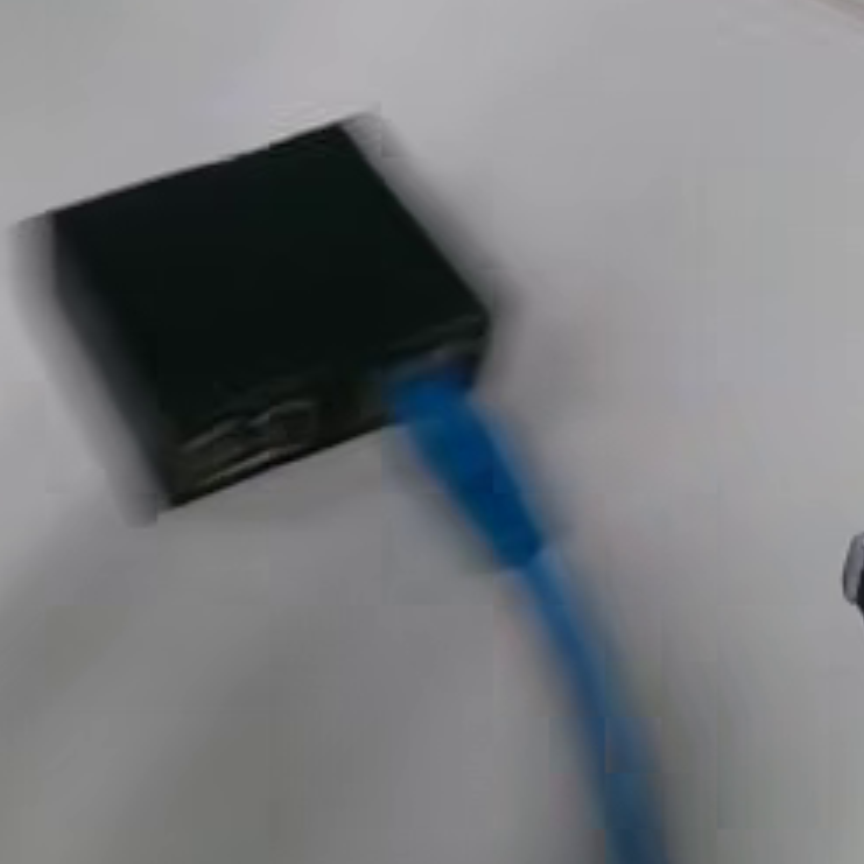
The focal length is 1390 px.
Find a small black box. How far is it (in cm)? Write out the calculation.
Location: (243, 295)
Endpoints: (97, 366), (430, 238)
Size in pixels = √((430 - 97)² + (366 - 238)²) = 357 px
Actual size ≈ 5.1 cm
Depth = focal length · actual size / size in pixels = 1390 · 5.1 / 357 = 19.9 cm
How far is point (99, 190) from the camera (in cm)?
21.8
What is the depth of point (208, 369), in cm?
18.2
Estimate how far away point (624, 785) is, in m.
0.163
